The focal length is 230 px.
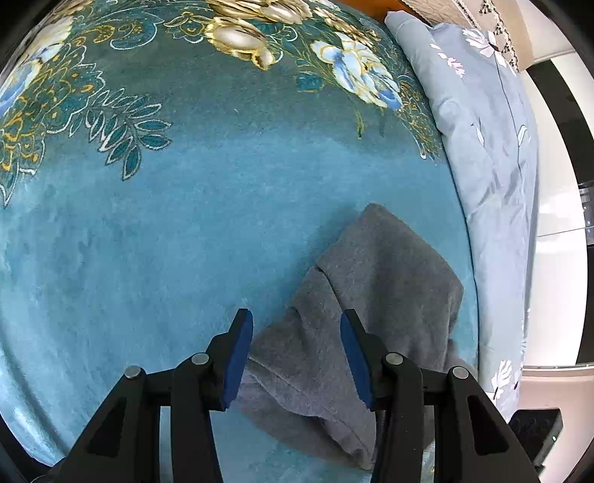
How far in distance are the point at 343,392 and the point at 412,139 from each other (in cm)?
36.3

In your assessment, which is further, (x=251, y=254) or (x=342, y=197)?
(x=342, y=197)

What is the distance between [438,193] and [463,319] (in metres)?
0.225

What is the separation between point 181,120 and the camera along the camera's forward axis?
0.481 ft

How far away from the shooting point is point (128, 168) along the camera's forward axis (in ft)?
0.402

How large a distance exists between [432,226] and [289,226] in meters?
0.235

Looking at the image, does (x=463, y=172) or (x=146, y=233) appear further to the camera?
(x=463, y=172)

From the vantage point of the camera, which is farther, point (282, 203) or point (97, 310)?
point (282, 203)

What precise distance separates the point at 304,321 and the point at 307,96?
0.224m

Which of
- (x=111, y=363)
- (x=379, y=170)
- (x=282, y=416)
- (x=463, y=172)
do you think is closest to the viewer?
(x=111, y=363)

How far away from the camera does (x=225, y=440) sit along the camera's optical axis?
116 mm

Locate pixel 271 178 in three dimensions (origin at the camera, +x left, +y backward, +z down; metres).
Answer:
(0.020, -0.178, -0.050)

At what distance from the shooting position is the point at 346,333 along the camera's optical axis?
0.105 metres

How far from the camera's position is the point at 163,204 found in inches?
5.25

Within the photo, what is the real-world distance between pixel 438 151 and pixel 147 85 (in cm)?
47.1

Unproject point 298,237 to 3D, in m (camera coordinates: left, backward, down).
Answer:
(-0.001, -0.181, -0.003)

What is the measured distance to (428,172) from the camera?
32.4cm

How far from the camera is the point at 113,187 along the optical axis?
116 millimetres

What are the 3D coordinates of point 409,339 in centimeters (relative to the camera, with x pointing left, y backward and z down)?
(-9.3, -16.2, 7.9)

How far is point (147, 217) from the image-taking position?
12.6 centimetres

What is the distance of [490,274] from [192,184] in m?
0.535

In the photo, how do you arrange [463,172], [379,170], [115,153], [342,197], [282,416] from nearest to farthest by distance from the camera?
[115,153] < [282,416] < [342,197] < [379,170] < [463,172]

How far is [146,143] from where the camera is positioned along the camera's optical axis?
13.1cm
